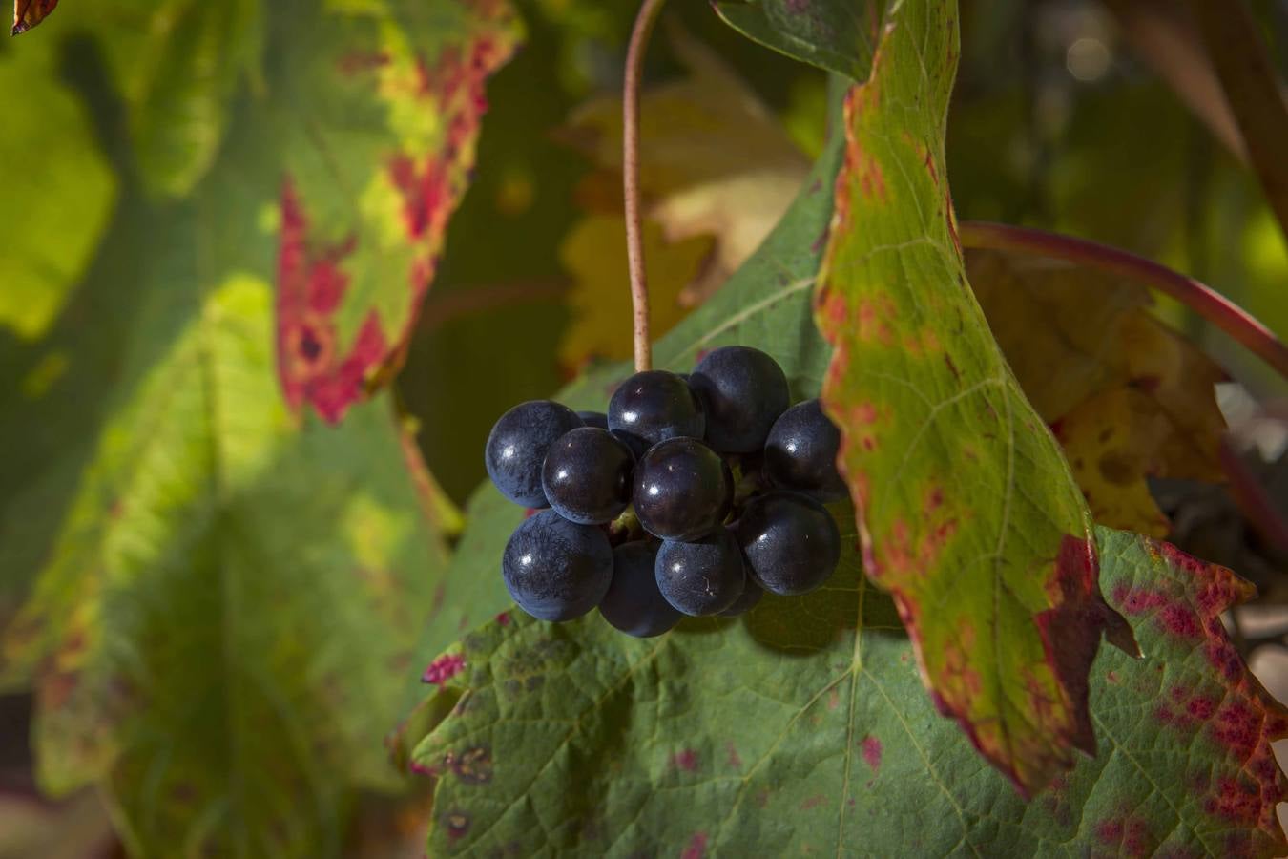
[request] In this photo, does the grape cluster lie less than 0.1 m from the point the shot was taken from?
[reply] No.
[request] How far is the dark purple grape at x=556, y=567 from where the picture was taken?
[reply] Estimated at 0.22 m.
[request] Relative to the camera, is point x=474, y=732 farther off than point x=370, y=102?
[reply] No.
[request] Distance from camera: which is greater, point x=373, y=291 or point x=930, y=245?
[reply] That's point x=373, y=291.
[request] The grape cluster at x=670, y=496 is how far from the dark purple grape at x=556, y=567?
[reply] They're about 0.02 m apart.
